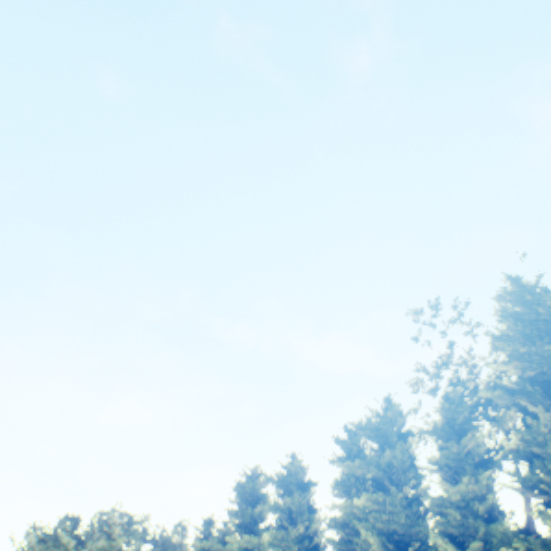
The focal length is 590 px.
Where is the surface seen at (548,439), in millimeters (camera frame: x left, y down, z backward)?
(-9018, 5450, -18351)

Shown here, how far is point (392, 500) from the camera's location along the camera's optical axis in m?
26.1

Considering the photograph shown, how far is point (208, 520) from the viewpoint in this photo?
5905 cm

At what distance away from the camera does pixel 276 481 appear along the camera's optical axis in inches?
1492

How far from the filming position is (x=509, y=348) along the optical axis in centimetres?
2002

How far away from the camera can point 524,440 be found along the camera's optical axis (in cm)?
1943

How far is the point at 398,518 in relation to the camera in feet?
84.3

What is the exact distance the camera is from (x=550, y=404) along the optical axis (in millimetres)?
20375

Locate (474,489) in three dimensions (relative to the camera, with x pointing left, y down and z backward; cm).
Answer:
(-801, 861, -2251)

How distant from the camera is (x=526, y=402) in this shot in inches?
793

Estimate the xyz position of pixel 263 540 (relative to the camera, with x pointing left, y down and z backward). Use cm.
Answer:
(66, 2021, -4411)

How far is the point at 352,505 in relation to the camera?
104 feet
